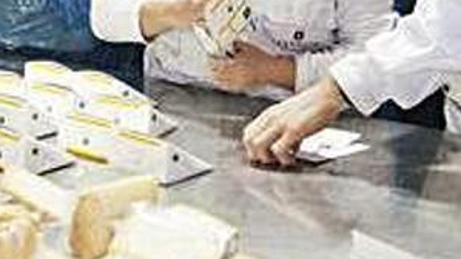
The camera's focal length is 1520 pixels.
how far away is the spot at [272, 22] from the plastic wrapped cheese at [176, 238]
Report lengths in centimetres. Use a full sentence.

The vector from the plastic wrapped cheese at [176, 238] to the spot at [272, 22] has a length of 83.6 centimetres.

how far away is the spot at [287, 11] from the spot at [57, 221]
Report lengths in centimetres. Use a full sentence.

The vector from the spot at [57, 221] to the spot at [287, 11] has a length of 83.4 centimetres.

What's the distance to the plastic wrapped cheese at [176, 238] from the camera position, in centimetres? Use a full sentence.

Along the camera's viewing axis, the plastic wrapped cheese at [176, 238] is 180.8 centimetres out.

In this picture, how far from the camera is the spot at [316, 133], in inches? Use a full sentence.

The depth of the spot at [316, 133] is 89.1 inches.

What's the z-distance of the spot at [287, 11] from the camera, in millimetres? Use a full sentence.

In this image, the depth of the spot at [287, 11] is roughly 2580 millimetres.

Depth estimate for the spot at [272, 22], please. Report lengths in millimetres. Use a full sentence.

Looking through the camera, the spot at [272, 22] is about 2591 millimetres away.

